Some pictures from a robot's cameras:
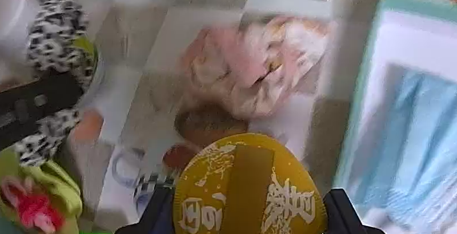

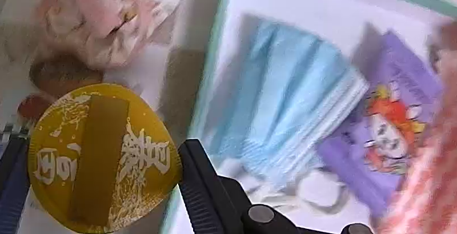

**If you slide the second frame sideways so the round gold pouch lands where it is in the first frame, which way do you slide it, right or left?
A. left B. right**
B. right

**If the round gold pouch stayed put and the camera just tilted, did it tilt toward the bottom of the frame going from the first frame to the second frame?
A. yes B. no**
A. yes

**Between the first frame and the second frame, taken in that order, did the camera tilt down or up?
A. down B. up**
A. down

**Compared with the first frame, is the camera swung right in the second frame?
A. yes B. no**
A. yes

